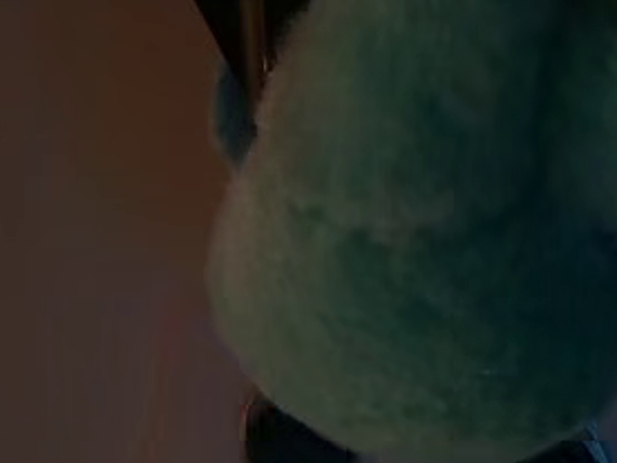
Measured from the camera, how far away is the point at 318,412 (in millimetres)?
80

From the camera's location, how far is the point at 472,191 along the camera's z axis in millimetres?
67

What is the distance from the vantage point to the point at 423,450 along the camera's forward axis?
0.261 feet

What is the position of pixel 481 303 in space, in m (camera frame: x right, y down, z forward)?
(0.014, 0.006, 0.071)

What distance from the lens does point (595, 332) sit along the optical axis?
0.08 meters

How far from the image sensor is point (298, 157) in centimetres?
6.9

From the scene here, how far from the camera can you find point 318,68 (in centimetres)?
6.6

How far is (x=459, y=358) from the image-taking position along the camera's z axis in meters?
0.07

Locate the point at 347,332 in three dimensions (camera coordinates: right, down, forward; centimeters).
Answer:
(0.3, 0.8, 7.4)

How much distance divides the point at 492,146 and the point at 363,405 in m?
0.03

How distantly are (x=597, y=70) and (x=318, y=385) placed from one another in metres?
0.04

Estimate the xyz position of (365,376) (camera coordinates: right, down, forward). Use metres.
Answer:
(0.005, 0.012, 0.075)

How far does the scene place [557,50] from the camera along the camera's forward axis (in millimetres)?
65

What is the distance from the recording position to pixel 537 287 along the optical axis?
72 millimetres
